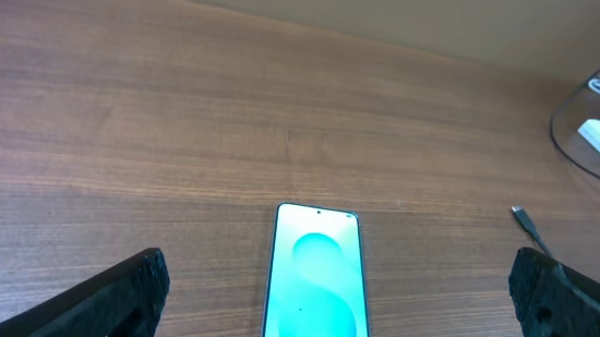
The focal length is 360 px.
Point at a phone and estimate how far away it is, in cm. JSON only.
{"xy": [315, 305], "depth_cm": 23.3}
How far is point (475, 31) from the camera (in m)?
0.666
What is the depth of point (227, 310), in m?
0.222
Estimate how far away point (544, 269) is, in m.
0.081
